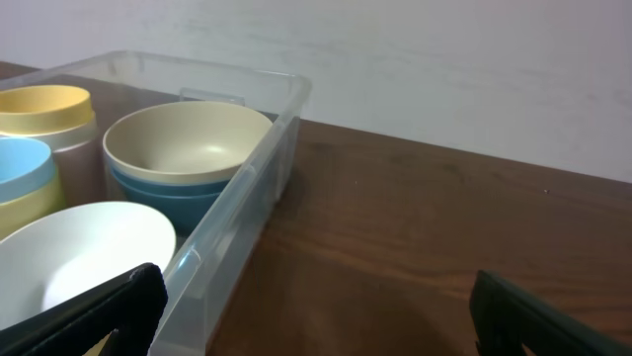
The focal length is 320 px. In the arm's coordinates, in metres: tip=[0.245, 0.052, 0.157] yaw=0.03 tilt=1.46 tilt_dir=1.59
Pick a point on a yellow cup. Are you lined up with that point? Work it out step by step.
Yellow cup: pixel (42, 202)
Spot straight below the gripper: below the picture
Offset right in the picture: about -0.209 m
Offset up in the picture: about 0.139 m
Picture right, in the arm's axes = (cos(yaw), sin(yaw)) = (cos(0.03), sin(0.03)) = (1.000, 0.030)
Picture up, in the arm's axes = (-sin(yaw), cos(yaw)) = (-0.030, 1.000)
Move = offset right * picture right + offset up * picture up = -0.209 * (1.000, 0.030) + 0.139 * (-0.030, 1.000) = (-0.213, 0.133) m
New position = tip + move = (0.245, 0.052) + (-0.213, 0.133) = (0.032, 0.185) m
Distance to move = sqrt((-0.213)^2 + 0.133^2) = 0.251 m
Lined up (within 0.02 m)? 0.251 >= 0.02, so no
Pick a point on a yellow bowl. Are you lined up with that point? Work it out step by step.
Yellow bowl: pixel (38, 117)
Spot straight below the gripper: below the picture
Offset right in the picture: about -0.230 m
Offset up in the picture: about 0.190 m
Picture right, in the arm's axes = (cos(yaw), sin(yaw)) = (cos(0.03), sin(0.03)) = (1.000, 0.030)
Picture up, in the arm's axes = (-sin(yaw), cos(yaw)) = (-0.030, 1.000)
Move = offset right * picture right + offset up * picture up = -0.230 * (1.000, 0.030) + 0.190 * (-0.030, 1.000) = (-0.236, 0.183) m
New position = tip + move = (0.245, 0.052) + (-0.236, 0.183) = (0.009, 0.235) m
Distance to move = sqrt((-0.236)^2 + 0.183^2) = 0.299 m
Lined up (within 0.02 m)? 0.299 >= 0.02, so no
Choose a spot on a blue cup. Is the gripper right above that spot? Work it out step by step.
Blue cup: pixel (27, 164)
Spot straight below the gripper: below the picture
Offset right in the picture: about -0.226 m
Offset up in the picture: about 0.159 m
Picture right, in the arm's axes = (cos(yaw), sin(yaw)) = (cos(0.03), sin(0.03)) = (1.000, 0.030)
Picture up, in the arm's axes = (-sin(yaw), cos(yaw)) = (-0.030, 1.000)
Move = offset right * picture right + offset up * picture up = -0.226 * (1.000, 0.030) + 0.159 * (-0.030, 1.000) = (-0.231, 0.152) m
New position = tip + move = (0.245, 0.052) + (-0.231, 0.152) = (0.014, 0.204) m
Distance to move = sqrt((-0.231)^2 + 0.152^2) = 0.277 m
Lined up (within 0.02 m)? 0.277 >= 0.02, so no
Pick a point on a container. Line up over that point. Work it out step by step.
Container: pixel (132, 80)
Spot straight below the gripper: below the picture
Offset right in the picture: about -0.239 m
Offset up in the picture: about 0.364 m
Picture right, in the arm's axes = (cos(yaw), sin(yaw)) = (cos(0.03), sin(0.03)) = (1.000, 0.030)
Picture up, in the arm's axes = (-sin(yaw), cos(yaw)) = (-0.030, 1.000)
Move = offset right * picture right + offset up * picture up = -0.239 * (1.000, 0.030) + 0.364 * (-0.030, 1.000) = (-0.250, 0.357) m
New position = tip + move = (0.245, 0.052) + (-0.250, 0.357) = (-0.005, 0.409) m
Distance to move = sqrt((-0.250)^2 + 0.357^2) = 0.436 m
Lined up before the move (within 0.02 m)? 0.436 >= 0.02, so no
